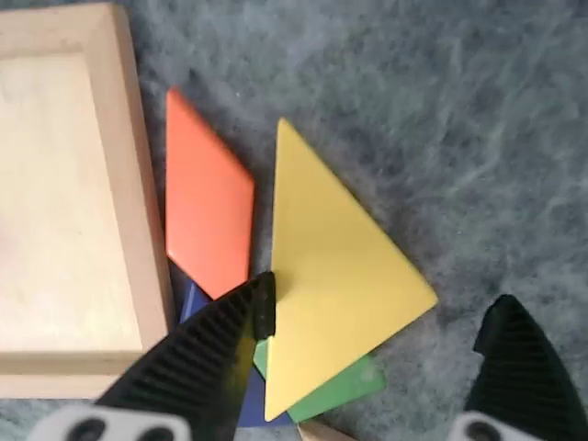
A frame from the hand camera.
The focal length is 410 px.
Quick one: depth of the yellow triangle at (331,265)? No need to be exact. Don't use digits.
Answer: One hundred eighteen millimetres
Calculate the distance from the surface at (551,261) to the yellow triangle at (331,265). No need to be exact. Don't use digits.
Answer: Seventy-one millimetres
Tell me the distance from the viewpoint to the surface at (551,261). No need to be exact. Don't use digits.
Answer: One hundred thirty millimetres
I want to know how far the surface at (82,333) is from the camera. No need to be exact. Don't use digits.
Answer: One hundred forty-six millimetres
What is the depth value of the surface at (149,337)? No need to be exact. Don't use digits.
Answer: One hundred thirty-six millimetres
Give the depth of the surface at (571,130) relative to the camera. No need to be exact. Don't use digits.
Answer: One hundred eighteen millimetres
Looking at this photo, what's the depth of the surface at (282,166)? No need to be exact. Don't use digits.
Answer: One hundred thirteen millimetres
